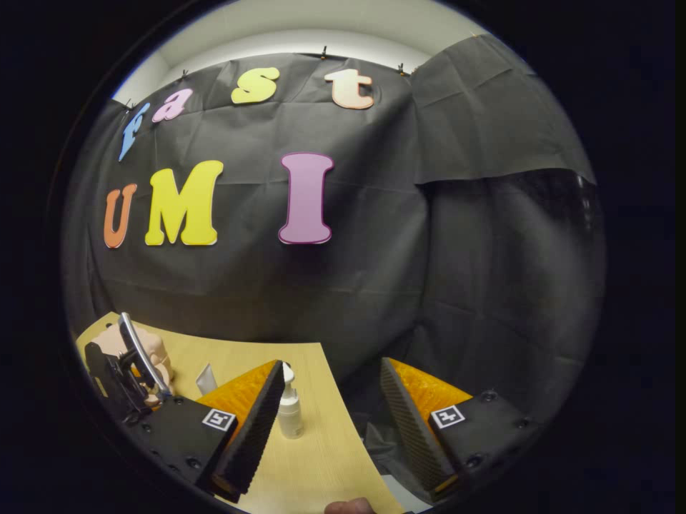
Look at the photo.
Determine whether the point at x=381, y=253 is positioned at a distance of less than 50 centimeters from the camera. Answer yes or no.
no
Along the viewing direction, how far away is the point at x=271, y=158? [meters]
0.693 meters
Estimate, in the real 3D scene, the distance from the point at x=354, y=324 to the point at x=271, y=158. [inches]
28.1 inches
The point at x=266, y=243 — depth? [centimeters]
71.5 centimeters
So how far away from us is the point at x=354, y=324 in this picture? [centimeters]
80.9 centimeters
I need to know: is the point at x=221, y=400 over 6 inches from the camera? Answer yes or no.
no
